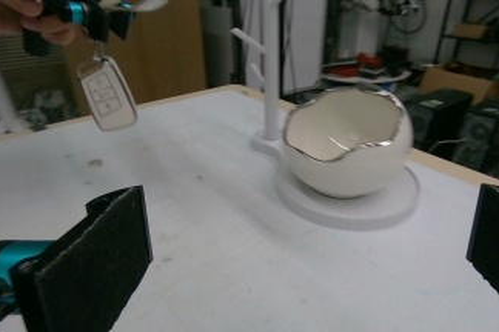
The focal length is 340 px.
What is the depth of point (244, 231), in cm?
33.5
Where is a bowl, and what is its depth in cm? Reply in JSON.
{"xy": [348, 131], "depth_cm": 39.9}
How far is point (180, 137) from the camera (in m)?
0.53
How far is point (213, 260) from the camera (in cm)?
30.0
